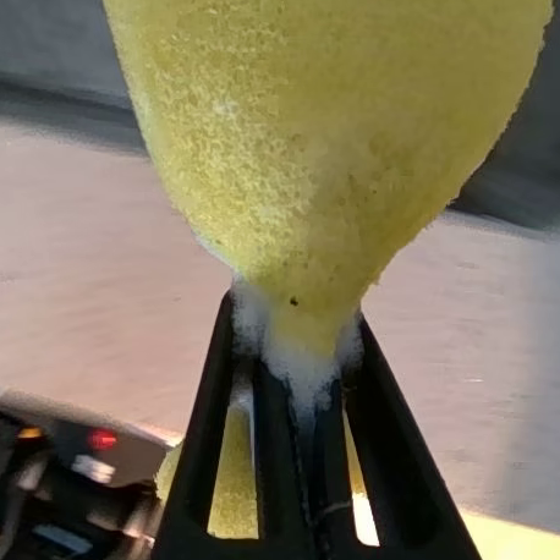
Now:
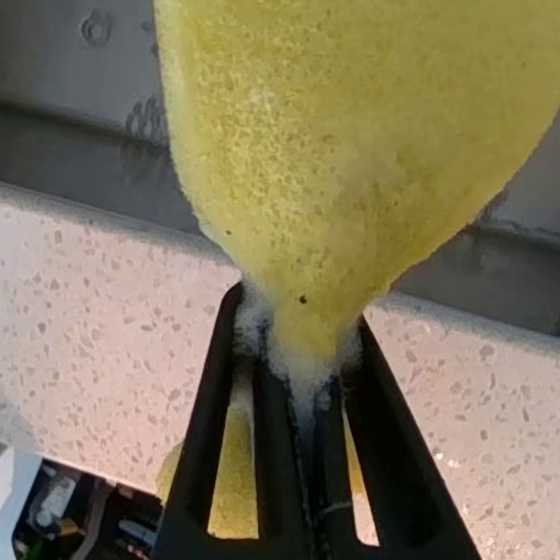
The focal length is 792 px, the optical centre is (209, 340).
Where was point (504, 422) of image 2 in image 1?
hidden
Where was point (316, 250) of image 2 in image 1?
moved
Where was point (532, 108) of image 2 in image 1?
moved
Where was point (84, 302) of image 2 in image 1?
out of view
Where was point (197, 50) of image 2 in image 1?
moved
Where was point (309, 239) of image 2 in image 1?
moved
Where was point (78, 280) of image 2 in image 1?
out of view
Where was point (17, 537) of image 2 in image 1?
out of view
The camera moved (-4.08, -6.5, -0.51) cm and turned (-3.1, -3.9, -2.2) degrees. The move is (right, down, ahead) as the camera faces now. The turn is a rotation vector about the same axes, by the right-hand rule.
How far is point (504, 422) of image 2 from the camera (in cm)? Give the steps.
In image 1: hidden, so can't triangulate
Depth: about 28.0 cm
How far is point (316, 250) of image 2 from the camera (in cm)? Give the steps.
In image 1: it moved, so can't triangulate
Depth: about 9.9 cm
